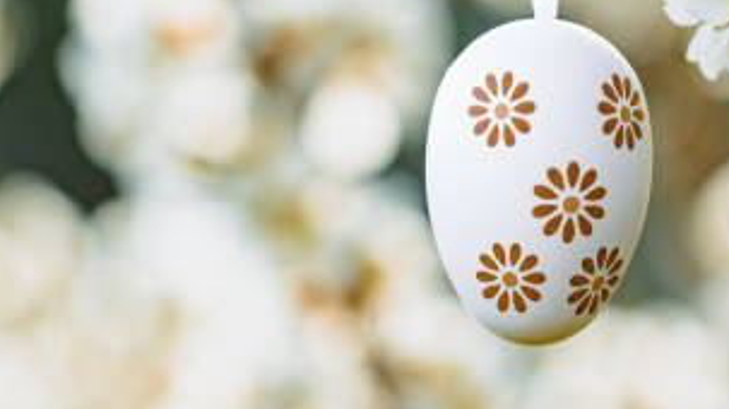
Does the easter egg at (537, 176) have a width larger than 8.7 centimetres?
no

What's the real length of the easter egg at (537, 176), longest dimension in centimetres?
6 centimetres

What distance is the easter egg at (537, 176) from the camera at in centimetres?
39 centimetres

